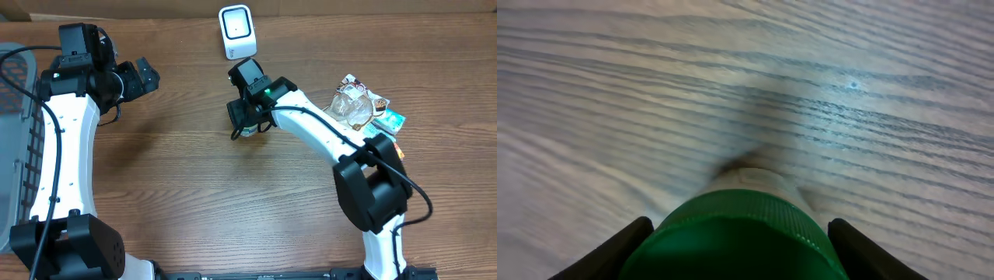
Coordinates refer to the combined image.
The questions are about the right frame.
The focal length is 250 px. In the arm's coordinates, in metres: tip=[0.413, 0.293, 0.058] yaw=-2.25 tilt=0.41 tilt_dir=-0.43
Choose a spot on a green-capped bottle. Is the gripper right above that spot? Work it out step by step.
Green-capped bottle: pixel (739, 228)
Going straight down, the gripper lands at: (742, 231)
Offset right in the picture ~ 0.002 m
Offset up in the picture ~ 0.013 m
Picture right, in the arm's axes = (cos(yaw), sin(yaw)) = (cos(-2.25), sin(-2.25)) = (-0.628, -0.778)
Picture up, in the arm's axes = (-sin(yaw), cos(yaw)) = (0.778, -0.628)
Move = offset right * picture right + offset up * picture up = 0.002 * (-0.628, -0.778) + 0.013 * (0.778, -0.628) = (0.009, -0.010) m
Goal = tip + move = (0.413, 0.293) + (0.009, -0.010) = (0.422, 0.283) m
Distance to move = sqrt(0.009**2 + (-0.010)**2) = 0.013 m
Lined up (within 0.02 m)? 0.013 < 0.02, so yes
